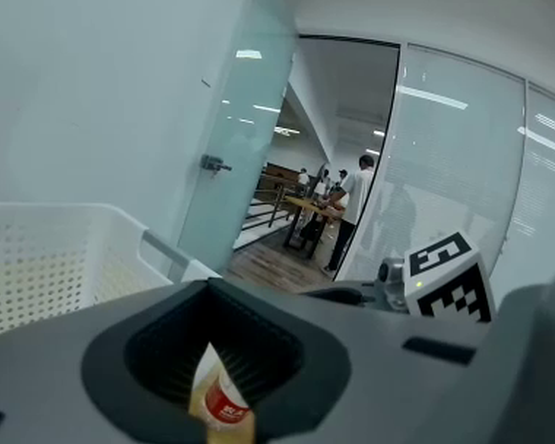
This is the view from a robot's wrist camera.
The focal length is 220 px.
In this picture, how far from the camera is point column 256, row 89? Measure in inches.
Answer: Point column 256, row 89 sits about 50.7 inches away.
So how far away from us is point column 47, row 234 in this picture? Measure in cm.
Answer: 18.6 centimeters, roughly.
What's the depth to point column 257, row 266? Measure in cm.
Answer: Roughly 260.6 centimeters from the viewpoint.
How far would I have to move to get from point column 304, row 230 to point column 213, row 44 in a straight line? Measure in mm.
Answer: Just about 3246 millimeters.
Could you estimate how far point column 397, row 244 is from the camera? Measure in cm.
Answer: Looks like 171.9 centimeters.
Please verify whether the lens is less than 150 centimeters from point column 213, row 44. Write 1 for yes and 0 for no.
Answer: 1
